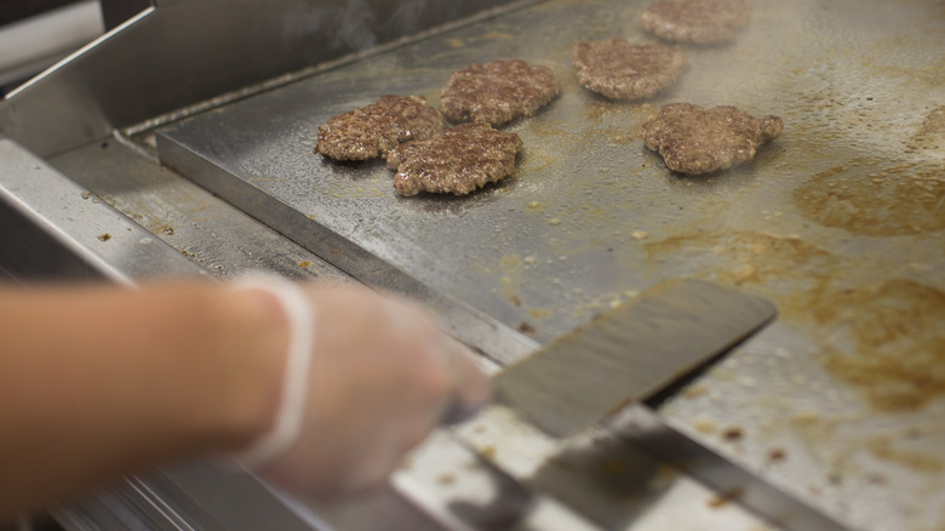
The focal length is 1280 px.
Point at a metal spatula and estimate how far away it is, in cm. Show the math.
Location: (629, 354)
Edges: (508, 405), (762, 298)
Apparent size = √((762 - 508)² + (405 - 298)²) = 276 px
Real size ≈ 16.0 cm
Distance = focal length · real size / apparent size = 1280 · 16.0 / 276 = 74.2 cm
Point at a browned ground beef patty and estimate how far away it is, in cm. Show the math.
Location: (454, 160)
Edges: (388, 166), (521, 146)
Apparent size = √((521 - 388)² + (166 - 146)²) = 134 px
Real size ≈ 10.3 cm
Distance = focal length · real size / apparent size = 1280 · 10.3 / 134 = 98.4 cm
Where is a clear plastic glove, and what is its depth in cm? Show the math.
Location: (370, 392)
Edges: (302, 494), (423, 312)
Apparent size = √((423 - 302)² + (494 - 312)²) = 219 px
Real size ≈ 10.8 cm
Distance = focal length · real size / apparent size = 1280 · 10.8 / 219 = 63.1 cm
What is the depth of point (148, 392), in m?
0.580
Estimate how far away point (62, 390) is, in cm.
56.7
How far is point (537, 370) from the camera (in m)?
0.716
